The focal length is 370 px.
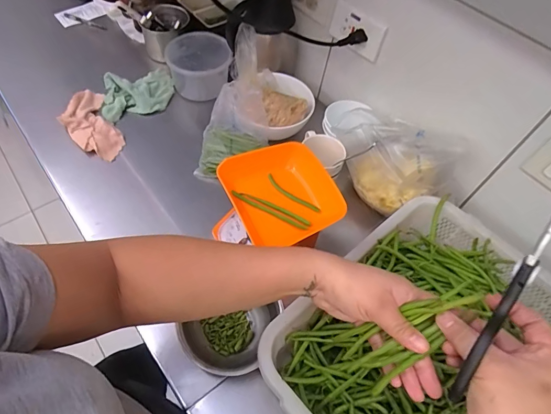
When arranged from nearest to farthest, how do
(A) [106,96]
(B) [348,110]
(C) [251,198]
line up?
(C) [251,198] → (B) [348,110] → (A) [106,96]

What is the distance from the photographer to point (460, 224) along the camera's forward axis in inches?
24.08

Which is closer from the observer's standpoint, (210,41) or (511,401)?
(511,401)

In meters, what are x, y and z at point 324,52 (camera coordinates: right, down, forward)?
(0.101, -0.324, 0.791)

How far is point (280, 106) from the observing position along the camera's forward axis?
2.426 feet

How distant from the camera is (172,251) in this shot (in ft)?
1.150

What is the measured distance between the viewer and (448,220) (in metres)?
0.629

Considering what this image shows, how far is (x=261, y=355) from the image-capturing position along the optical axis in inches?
18.18

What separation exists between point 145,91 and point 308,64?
0.368m

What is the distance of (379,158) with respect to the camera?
0.663m

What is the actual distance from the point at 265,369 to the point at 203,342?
138mm

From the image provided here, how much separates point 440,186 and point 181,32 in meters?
0.646

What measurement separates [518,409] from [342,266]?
16.3 centimetres

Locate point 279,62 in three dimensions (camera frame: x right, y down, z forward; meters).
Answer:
(0.008, -0.323, 0.836)

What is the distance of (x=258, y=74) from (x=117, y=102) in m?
0.317

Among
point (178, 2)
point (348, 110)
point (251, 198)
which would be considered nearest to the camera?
point (251, 198)

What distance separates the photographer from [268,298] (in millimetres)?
375

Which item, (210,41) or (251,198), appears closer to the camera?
(251,198)

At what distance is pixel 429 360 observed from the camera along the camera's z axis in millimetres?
349

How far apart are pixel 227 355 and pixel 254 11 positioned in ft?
2.127

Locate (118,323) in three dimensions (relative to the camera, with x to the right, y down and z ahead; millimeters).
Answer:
(-152, 112, 348)

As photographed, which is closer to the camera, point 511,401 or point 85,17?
point 511,401

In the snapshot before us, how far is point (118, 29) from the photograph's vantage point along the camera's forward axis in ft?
3.241
